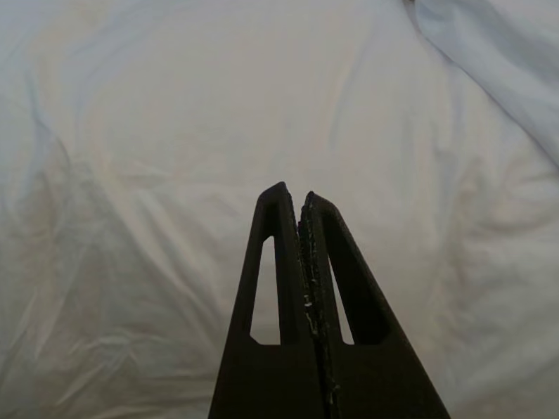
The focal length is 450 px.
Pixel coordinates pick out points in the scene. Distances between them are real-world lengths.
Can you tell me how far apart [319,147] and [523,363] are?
0.213m

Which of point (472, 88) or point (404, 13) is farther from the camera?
point (404, 13)

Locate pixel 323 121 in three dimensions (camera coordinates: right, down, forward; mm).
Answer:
(32, -67, 349)

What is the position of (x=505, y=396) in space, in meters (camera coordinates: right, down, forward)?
(0.169, 0.140, 0.336)

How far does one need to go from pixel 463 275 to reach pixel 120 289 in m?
0.256

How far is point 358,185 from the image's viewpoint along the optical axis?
0.325m

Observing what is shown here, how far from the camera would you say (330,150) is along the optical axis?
0.337 metres

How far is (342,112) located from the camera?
0.353 meters

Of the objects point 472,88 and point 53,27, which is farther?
point 53,27

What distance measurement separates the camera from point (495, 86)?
34.2cm

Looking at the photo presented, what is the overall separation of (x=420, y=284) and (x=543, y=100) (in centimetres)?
15.4

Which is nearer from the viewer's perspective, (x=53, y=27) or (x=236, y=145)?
(x=236, y=145)

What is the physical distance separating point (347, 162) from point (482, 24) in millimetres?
159

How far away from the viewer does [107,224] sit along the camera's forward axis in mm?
332

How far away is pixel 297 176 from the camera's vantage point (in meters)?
0.329

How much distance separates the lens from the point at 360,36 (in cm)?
40.5

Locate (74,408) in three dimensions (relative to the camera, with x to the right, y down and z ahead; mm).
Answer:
(-192, 186, 407)

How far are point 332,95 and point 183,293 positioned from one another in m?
0.192

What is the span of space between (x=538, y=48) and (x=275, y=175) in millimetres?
211

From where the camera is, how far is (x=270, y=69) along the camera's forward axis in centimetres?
37.9

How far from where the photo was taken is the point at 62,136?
0.344 metres
